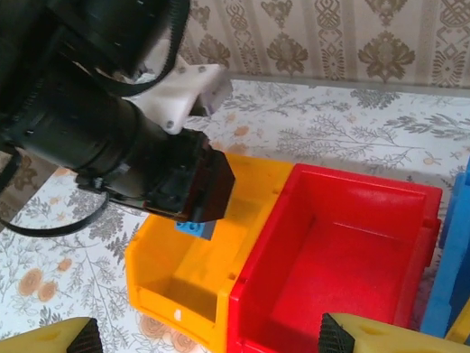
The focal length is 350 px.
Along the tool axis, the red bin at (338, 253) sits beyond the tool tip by 21.7 centimeters.
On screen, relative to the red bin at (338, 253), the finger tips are lower.
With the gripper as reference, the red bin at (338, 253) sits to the right.
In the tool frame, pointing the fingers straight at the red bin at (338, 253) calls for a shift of 13.0 centimeters right and 12.2 centimeters down.
